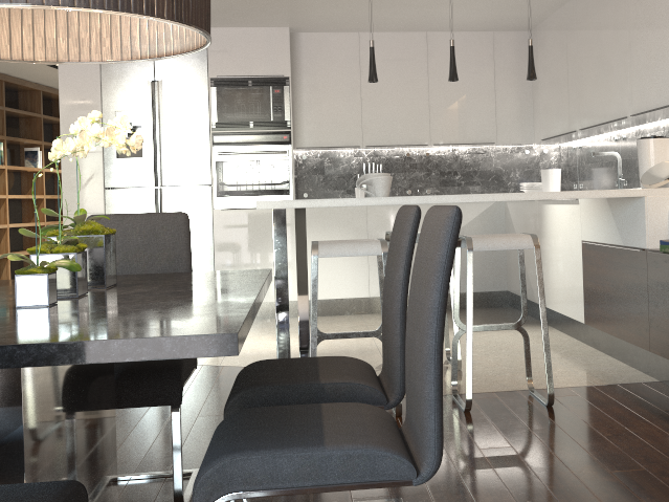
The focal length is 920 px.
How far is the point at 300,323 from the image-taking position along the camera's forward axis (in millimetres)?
5232

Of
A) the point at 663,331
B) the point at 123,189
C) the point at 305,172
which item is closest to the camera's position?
the point at 663,331

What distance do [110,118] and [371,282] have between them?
2584 mm

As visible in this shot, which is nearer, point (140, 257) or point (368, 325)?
point (140, 257)

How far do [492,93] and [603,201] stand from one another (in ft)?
10.4

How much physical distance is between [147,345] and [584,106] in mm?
5666

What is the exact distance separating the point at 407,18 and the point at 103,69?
258 cm

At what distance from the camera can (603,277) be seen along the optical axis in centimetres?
537

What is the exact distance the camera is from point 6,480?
6.52ft

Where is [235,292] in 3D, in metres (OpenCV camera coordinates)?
(-0.25, 0.10, 2.37)

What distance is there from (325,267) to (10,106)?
5185 millimetres

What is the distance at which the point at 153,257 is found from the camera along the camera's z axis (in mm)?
3457

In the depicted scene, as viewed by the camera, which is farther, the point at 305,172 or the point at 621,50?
the point at 305,172

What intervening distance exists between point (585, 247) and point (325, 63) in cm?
342

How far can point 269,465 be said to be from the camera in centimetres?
189

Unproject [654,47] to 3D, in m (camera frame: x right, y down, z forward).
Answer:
(1.91, -1.21, 5.27)

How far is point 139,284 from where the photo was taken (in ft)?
9.08

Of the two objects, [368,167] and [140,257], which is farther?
[368,167]

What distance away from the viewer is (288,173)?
7986mm

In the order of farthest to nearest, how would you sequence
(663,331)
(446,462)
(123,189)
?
(123,189) > (663,331) > (446,462)

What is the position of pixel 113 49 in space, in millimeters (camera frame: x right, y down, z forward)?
(-605, -557, 2598)

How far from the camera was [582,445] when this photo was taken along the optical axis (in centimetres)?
356

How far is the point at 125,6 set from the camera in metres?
2.09
